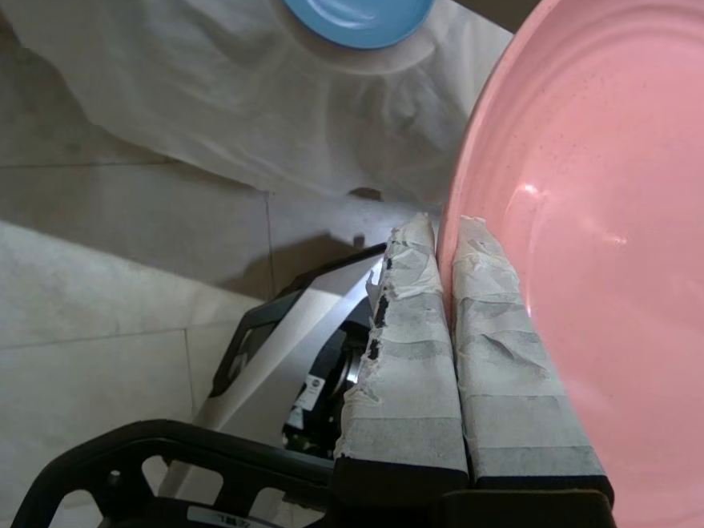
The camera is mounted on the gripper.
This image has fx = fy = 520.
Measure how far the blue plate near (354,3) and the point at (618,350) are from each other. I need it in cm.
53.7 centimetres
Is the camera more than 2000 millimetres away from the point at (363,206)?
no
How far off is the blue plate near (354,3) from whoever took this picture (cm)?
58.5 centimetres
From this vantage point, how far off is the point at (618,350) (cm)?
16.2 centimetres
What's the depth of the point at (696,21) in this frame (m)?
0.154 metres
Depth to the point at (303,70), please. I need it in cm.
61.0 centimetres
